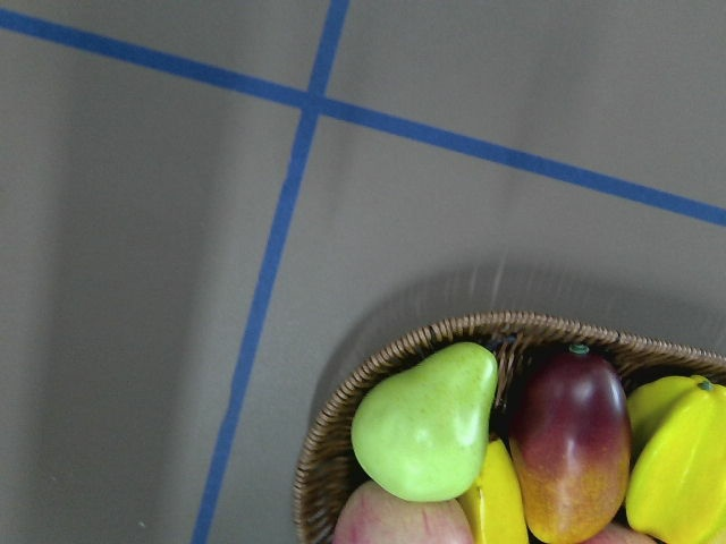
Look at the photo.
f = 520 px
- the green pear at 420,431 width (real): 0.07 m
